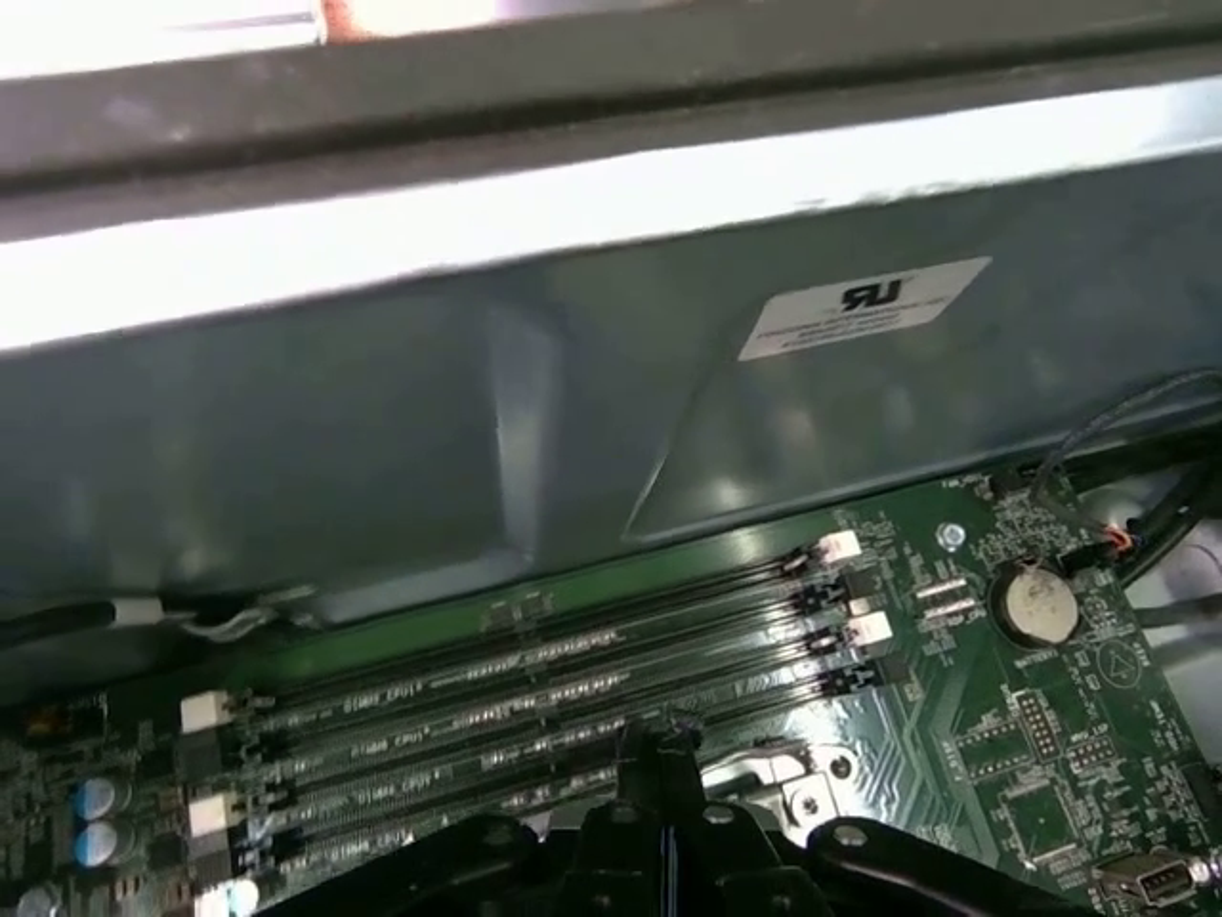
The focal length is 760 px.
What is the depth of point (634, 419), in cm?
11.3
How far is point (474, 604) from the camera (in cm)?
18.7
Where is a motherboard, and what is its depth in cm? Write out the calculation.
Pixel: (951, 682)
Edge pixels: (78, 697), (1170, 695)
Span in the image = √((1170 − 78)² + (697 − 695)²) = 1092 px
Real span ≈ 27.4 cm
Distance from the camera = focal length × real span / span in the image = 760 × 27.4 / 1092 = 19.1 cm
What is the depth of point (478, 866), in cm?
10.0
